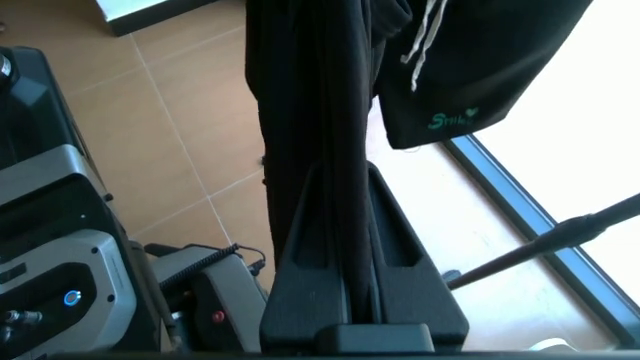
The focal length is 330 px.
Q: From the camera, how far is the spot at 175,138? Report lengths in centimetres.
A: Estimated at 132.1 centimetres.
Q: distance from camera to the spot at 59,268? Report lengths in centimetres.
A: Roughly 35.6 centimetres.
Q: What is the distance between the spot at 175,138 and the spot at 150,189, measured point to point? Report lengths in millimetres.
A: I get 232 millimetres.
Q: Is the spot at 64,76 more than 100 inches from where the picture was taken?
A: no
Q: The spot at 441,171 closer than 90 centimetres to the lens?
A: no
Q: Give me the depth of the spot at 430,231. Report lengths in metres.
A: 1.177 metres from the camera.
